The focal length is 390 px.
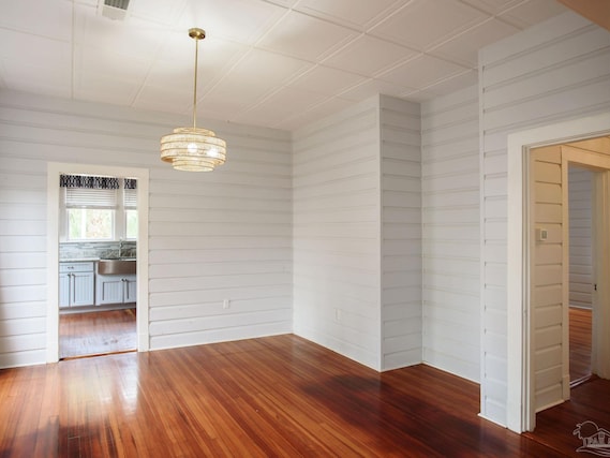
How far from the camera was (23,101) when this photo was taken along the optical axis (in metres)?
4.20

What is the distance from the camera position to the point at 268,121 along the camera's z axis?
5.37m

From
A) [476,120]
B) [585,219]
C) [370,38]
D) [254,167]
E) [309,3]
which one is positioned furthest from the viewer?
[585,219]

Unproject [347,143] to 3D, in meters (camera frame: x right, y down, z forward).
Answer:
(0.52, -1.04, 4.76)

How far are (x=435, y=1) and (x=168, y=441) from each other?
353cm

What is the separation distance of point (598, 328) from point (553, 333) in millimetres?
1187

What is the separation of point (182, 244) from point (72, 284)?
3196 millimetres

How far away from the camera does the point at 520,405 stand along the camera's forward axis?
2.98 meters

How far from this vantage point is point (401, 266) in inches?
173

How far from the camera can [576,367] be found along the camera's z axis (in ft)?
14.3

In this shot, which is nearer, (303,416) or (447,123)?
(303,416)

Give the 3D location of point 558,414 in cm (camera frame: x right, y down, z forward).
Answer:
(205, 151, 325)

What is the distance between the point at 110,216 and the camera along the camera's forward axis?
25.2 feet

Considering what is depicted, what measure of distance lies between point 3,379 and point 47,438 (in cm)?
156

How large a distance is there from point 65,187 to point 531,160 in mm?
7477

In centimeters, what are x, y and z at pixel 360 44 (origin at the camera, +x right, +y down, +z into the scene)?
(45, -150, 320)

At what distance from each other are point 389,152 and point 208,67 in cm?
208

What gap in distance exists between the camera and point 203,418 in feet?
10.2

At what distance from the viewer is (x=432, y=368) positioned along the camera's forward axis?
4369 mm

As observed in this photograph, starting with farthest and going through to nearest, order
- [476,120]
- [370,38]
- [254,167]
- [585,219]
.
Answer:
[585,219] → [254,167] → [476,120] → [370,38]

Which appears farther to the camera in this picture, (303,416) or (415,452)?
(303,416)

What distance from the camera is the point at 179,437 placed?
282 cm

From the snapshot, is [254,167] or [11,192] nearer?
[11,192]
